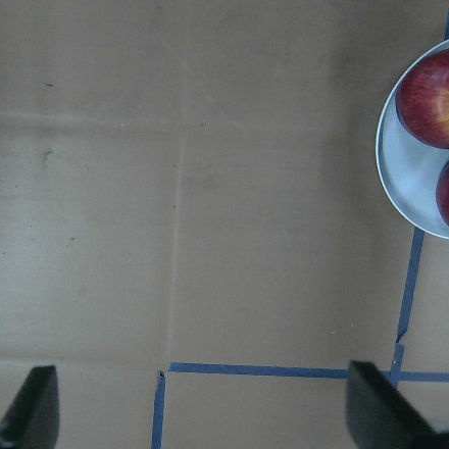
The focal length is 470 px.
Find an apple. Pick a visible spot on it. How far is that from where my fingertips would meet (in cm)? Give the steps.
Where the fingertips would meet: pixel (199, 376), depth ≈ 16.0 cm
Apple: pixel (442, 97), depth ≈ 35.5 cm
Forward = object depth − fingertip depth = 35.5 − 16.0 = 19.5 cm
Right of the fingertips ≈ 19.8 cm
Down from the fingertips ≈ -13.9 cm
Total distance = √(forward² + right² + down²) = √(19.5² + 19.8² + (-13.9)²) = 31.1 cm
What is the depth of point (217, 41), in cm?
41.2
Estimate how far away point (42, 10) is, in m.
0.404
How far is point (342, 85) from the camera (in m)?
0.421
